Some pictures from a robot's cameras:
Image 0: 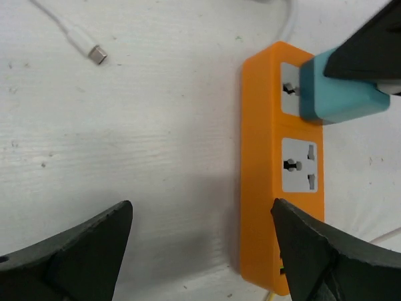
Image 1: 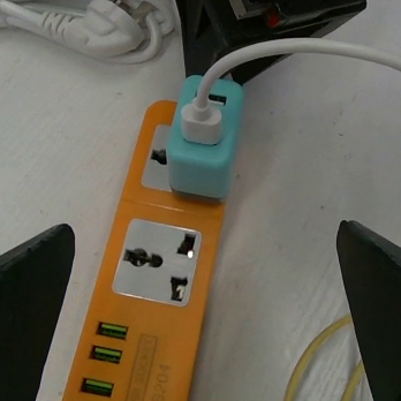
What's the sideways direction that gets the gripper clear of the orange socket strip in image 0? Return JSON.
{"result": "left"}
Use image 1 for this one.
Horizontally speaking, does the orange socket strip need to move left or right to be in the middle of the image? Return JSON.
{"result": "right"}
